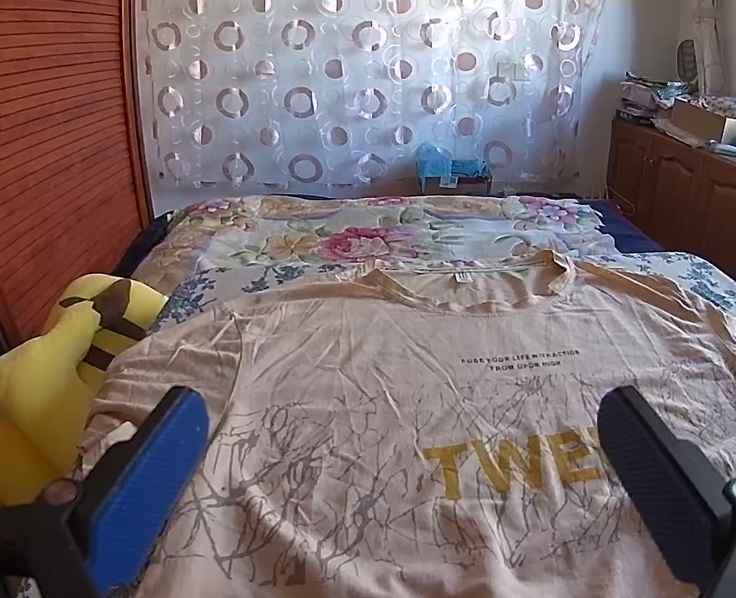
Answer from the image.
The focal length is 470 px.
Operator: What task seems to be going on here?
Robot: Folding or handling laundry
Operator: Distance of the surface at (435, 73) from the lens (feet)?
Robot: 6.4
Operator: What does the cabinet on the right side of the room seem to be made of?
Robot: Brown wood
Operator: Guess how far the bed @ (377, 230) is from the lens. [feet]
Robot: 4.4
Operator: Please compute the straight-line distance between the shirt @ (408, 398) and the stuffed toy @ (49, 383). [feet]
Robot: 1.2
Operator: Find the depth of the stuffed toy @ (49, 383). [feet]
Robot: 1.4
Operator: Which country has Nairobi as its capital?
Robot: Kenya
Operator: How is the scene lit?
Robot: Daylight comes through the patterned curtain at the back, leaving the rest of the room somewhat dimmer.
